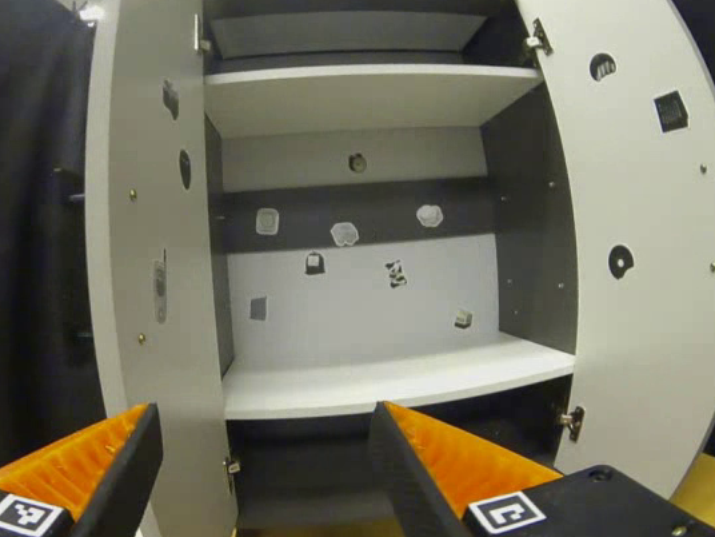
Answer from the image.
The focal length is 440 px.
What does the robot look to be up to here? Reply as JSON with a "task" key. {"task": "approaching or reaching into an open cabinet"}
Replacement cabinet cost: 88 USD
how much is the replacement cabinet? The replacement cabinet costs 88 USD.
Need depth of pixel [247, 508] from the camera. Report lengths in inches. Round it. 20
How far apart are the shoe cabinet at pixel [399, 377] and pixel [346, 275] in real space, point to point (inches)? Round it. 9
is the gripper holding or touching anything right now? No, the gripper's jaws are open and empty.
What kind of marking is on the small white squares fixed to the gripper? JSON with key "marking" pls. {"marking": "black and white fiducial-style tag pattern"}
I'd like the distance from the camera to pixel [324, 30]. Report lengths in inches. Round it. 22
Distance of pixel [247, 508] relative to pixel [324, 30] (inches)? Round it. 32
